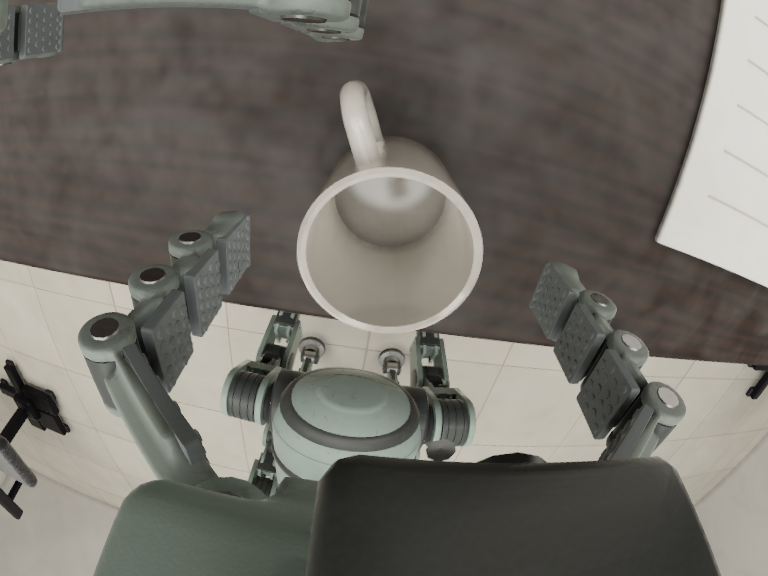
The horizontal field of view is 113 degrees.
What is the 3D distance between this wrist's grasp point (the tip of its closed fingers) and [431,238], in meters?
0.100

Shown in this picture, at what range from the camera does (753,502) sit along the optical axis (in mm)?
1754

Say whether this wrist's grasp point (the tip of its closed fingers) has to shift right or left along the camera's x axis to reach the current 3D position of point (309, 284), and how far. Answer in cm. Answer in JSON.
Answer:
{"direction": "left", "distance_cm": 4.0}

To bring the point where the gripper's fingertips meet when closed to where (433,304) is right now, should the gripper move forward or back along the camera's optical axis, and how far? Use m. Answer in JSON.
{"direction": "forward", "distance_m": 0.043}

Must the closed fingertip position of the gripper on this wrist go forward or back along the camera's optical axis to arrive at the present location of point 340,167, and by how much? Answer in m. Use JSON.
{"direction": "forward", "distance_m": 0.034}

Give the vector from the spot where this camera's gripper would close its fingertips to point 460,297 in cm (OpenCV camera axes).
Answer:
(3.0, 1.5, 2.9)

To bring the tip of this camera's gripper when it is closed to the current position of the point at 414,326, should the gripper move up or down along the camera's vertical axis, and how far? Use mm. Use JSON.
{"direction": "down", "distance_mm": 29}

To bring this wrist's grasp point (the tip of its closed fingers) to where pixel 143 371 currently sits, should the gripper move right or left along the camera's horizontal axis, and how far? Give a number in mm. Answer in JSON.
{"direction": "left", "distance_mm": 55}

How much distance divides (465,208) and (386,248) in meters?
0.107

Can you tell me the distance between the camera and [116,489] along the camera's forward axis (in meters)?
2.195

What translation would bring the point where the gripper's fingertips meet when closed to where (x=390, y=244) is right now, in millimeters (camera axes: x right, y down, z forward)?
(-1, -18, 109)

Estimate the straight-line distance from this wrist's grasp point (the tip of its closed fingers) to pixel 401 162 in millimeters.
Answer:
42

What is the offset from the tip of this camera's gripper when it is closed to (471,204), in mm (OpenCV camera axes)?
(52, -44, 99)

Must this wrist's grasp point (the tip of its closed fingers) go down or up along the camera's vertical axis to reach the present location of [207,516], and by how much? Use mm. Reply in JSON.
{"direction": "down", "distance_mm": 36}

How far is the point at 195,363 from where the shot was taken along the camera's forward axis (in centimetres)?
140.4

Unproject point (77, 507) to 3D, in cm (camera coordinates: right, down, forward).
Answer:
(-264.7, 189.6, 225.3)

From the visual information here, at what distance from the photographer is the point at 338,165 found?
7.88 inches

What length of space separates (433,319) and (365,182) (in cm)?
10.1

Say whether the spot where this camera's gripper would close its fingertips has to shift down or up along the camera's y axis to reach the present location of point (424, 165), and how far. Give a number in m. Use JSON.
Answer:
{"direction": "up", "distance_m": 0.043}

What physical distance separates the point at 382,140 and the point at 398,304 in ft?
0.300
